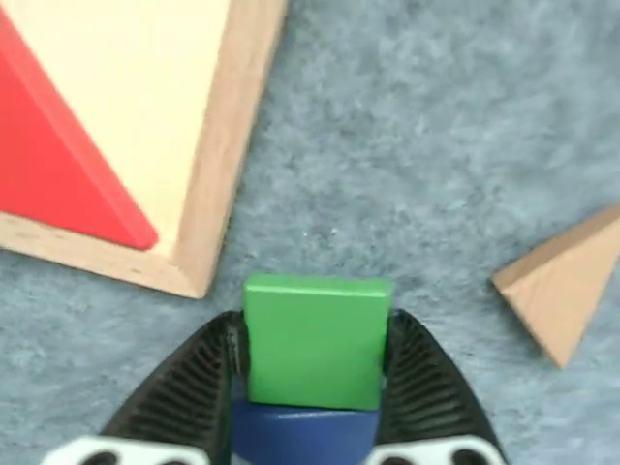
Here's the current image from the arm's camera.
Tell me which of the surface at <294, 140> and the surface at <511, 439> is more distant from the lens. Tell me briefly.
The surface at <511, 439> is more distant.
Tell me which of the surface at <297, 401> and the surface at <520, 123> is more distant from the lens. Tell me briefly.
The surface at <297, 401> is more distant.
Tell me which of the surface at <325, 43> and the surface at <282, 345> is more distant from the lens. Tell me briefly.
The surface at <282, 345> is more distant.
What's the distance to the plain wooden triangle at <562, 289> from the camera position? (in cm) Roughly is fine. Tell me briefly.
The plain wooden triangle at <562, 289> sits about 10 centimeters away.
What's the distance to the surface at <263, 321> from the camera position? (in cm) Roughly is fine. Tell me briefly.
Depth: 11 centimeters.
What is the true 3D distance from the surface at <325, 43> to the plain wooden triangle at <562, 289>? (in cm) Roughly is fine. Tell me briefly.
8 centimeters
